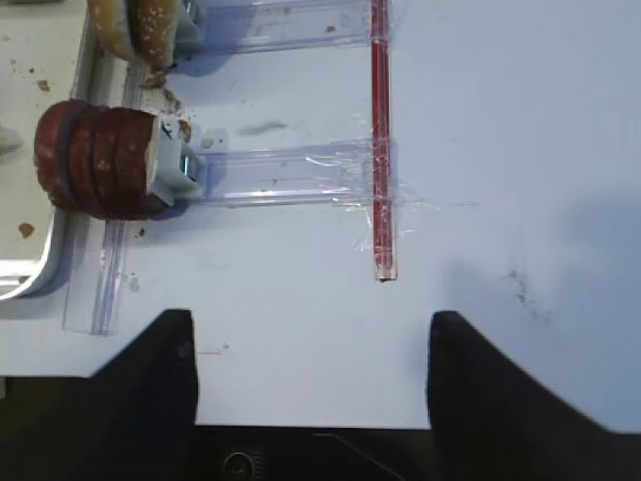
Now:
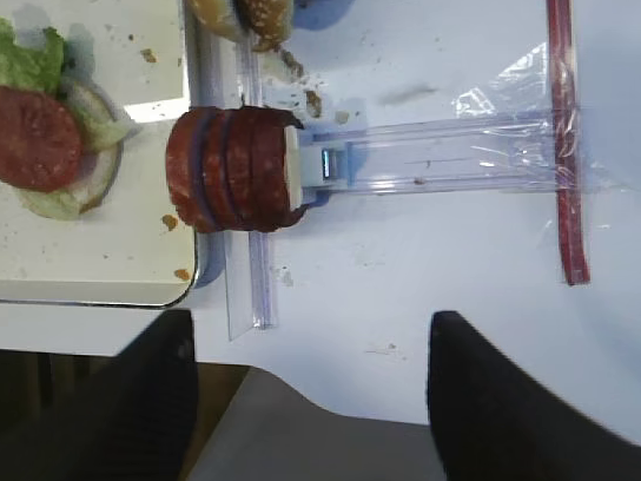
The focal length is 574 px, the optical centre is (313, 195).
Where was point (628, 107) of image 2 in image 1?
[427, 144]
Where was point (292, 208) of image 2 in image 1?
[148, 190]
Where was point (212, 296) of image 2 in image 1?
[53, 304]
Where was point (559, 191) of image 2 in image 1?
[375, 204]
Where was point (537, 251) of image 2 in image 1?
[358, 255]
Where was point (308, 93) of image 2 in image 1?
[181, 122]
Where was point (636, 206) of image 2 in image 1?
[433, 218]
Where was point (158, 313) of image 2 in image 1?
out of view
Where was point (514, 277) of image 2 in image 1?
[338, 277]
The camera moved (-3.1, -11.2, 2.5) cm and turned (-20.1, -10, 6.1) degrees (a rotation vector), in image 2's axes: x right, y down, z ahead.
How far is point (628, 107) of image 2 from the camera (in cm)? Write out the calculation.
In image 1: (427, 144)
Lens distortion: small
With the camera's turn undone = (427, 144) rotated by (20.1, 10, -6.1) degrees = (537, -105)
Parallax in y = -105 - 107 = -212 px
Pixels from centre = -105 - 195 = -300 px
Depth = (focal length · move down - pixels from centre · move ahead) / parallax = (574 · (-11.2) - (-300) · 2.5) / (-212) = (-6428.8 - (-750)) / (-212) = -5678.8 / (-212) = 26.8 cm
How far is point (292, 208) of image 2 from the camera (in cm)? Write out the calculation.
In image 1: (148, 190)
Lens distortion: small
With the camera's turn undone = (148, 190) rotated by (20.1, 10, -6.1) degrees = (236, -4)
Parallax in y = -4 - 208 = -212 px
Pixels from centre = -4 - 195 = -199 px
Depth = (focal length · move down - pixels from centre · move ahead) / parallax = (574 · (-11.2) - (-199) · 2.5) / (-212) = (-6428.8 - (-497.5)) / (-212) = -5931.3 / (-212) = 28.0 cm
